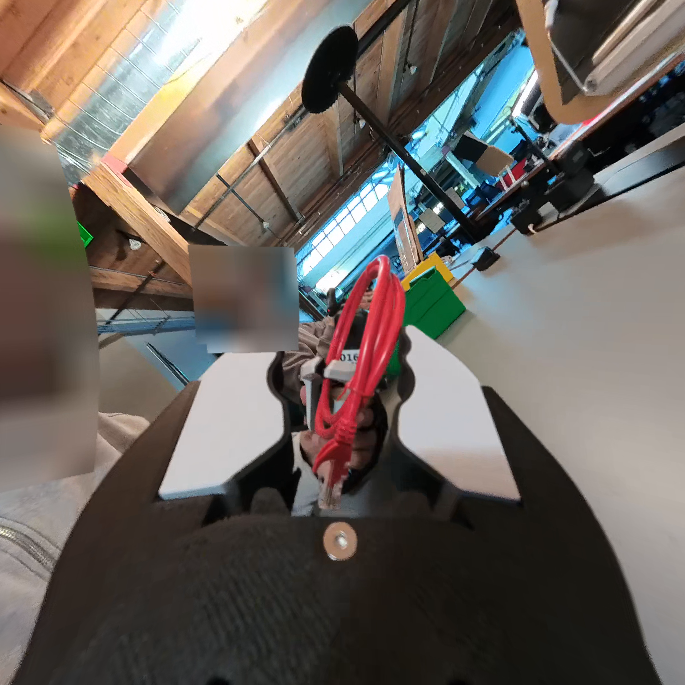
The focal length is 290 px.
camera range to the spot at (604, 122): 144.4cm
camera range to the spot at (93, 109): 159.3cm
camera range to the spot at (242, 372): 9.6cm
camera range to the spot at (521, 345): 29.6cm
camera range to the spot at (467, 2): 462.0cm
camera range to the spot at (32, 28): 170.9cm
